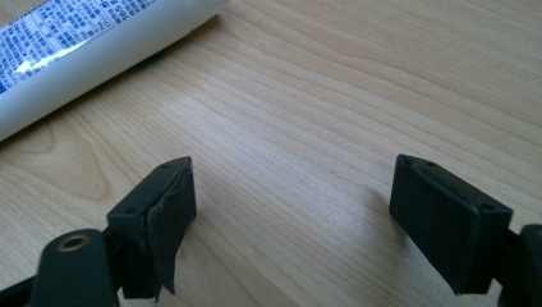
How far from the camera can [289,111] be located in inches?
5.01

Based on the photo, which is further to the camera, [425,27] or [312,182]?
[425,27]

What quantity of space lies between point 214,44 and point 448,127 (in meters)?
0.123

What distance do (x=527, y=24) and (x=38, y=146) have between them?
0.849 ft

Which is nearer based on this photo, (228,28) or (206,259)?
(206,259)

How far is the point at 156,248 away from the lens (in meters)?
0.063

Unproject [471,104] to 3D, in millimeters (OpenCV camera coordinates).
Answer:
(95, -23, 131)

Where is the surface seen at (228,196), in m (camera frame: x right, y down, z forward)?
(-0.016, 0.017, 0.108)

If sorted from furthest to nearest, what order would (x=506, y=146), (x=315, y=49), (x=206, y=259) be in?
(x=315, y=49) → (x=506, y=146) → (x=206, y=259)

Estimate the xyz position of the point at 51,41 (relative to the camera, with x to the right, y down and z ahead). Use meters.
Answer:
(-0.087, -0.045, 0.110)

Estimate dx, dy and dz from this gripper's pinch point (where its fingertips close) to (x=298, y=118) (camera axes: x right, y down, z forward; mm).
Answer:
(4, -22, 13)

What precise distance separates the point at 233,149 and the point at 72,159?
2.63 inches

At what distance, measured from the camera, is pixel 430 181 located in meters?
0.073

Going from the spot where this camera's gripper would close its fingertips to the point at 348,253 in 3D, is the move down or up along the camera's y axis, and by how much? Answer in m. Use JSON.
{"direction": "down", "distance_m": 0.029}

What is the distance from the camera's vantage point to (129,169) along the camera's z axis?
0.112 meters

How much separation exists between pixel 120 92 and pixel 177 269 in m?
0.088

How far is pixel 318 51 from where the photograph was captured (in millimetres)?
147

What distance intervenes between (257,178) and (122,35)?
84mm

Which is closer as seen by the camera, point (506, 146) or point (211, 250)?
point (211, 250)

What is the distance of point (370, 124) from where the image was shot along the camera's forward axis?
4.90 inches

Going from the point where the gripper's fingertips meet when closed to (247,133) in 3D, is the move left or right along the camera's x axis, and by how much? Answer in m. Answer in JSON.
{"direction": "left", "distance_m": 0.019}

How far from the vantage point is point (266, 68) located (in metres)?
0.141

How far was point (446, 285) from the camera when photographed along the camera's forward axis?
0.094 metres

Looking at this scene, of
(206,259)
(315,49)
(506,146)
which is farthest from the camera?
(315,49)

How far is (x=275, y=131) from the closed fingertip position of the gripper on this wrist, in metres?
0.020

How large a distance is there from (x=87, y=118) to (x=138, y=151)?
0.108 feet

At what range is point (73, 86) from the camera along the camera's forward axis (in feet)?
0.381
